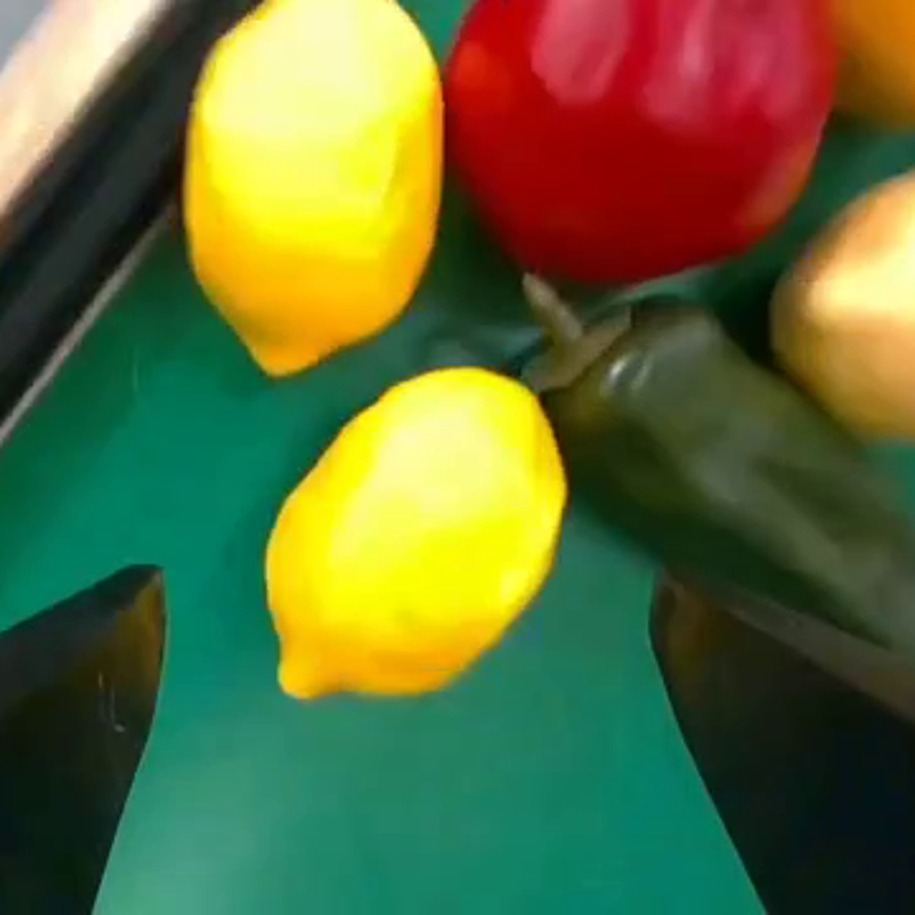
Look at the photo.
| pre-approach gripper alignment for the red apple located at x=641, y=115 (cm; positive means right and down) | (3.7, -6.3) |
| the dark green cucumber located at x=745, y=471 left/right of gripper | right |
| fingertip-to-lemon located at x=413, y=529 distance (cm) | 3.0 |
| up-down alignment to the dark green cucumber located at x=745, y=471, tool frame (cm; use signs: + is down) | -0.1 |
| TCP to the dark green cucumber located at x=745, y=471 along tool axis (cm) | 5.0 |
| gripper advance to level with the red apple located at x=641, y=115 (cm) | 4.6 |
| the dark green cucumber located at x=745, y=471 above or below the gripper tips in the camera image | above |
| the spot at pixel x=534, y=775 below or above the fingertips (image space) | below |
